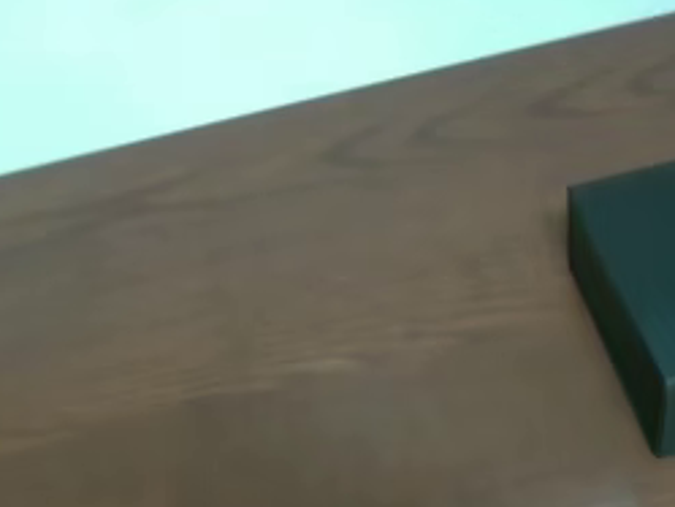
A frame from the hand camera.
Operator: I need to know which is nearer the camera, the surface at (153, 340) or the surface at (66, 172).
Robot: The surface at (153, 340)
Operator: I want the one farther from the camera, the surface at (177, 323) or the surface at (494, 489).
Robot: The surface at (177, 323)
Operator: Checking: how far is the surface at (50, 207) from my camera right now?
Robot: 87.3cm
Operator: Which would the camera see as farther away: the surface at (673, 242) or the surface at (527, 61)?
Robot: The surface at (527, 61)
